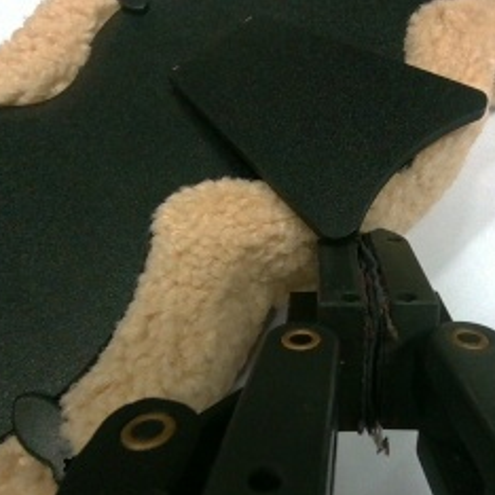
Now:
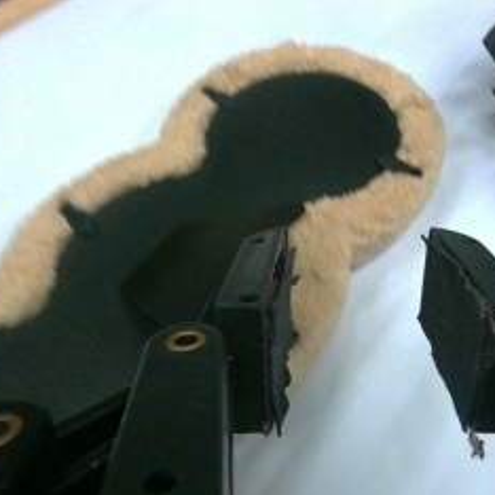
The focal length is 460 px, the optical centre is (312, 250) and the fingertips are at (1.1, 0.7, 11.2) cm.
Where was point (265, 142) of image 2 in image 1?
out of view
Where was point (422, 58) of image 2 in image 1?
out of view
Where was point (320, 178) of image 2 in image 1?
out of view
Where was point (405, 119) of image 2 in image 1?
out of view
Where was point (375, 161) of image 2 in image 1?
out of view
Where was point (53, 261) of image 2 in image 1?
[88, 33]
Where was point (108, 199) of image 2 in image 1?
out of view
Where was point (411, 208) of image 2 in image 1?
out of view
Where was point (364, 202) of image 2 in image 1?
out of view
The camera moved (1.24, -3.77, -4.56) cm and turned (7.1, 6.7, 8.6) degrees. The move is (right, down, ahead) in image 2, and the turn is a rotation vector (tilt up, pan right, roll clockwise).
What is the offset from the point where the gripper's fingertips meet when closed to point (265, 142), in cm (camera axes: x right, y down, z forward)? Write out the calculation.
In image 1: out of view, so can't triangulate
Estimated depth ≈ 20.3 cm
Right of the camera = (x - centre x) * depth / focal length = (265 - 312) * 20.3 / 460 = -2.1 cm
Down from the camera = (y - centre y) * depth / focal length = (142 - 250) * 20.3 / 460 = -4.8 cm
From the fingertips = (right, down, depth) - fingertips = (-2.1, -4.8, 20.3) - (1.1, 0.7, 11.2) = (-3.2, -5.5, 9.1) cm
Would closing now pinch that exact spot? no
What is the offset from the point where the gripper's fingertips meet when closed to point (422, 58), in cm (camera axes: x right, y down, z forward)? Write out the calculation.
In image 1: out of view, so can't triangulate
Estimated depth ≈ 28.0 cm
Right of the camera = (x - centre x) * depth / focal length = (422 - 312) * 28.0 / 460 = 6.7 cm
Down from the camera = (y - centre y) * depth / focal length = (58 - 250) * 28.0 / 460 = -11.7 cm
From the fingertips = (right, down, depth) - fingertips = (6.7, -11.7, 28.0) - (1.1, 0.7, 11.2) = (5.6, -12.4, 16.8) cm
Would closing now pinch that exact spot? no
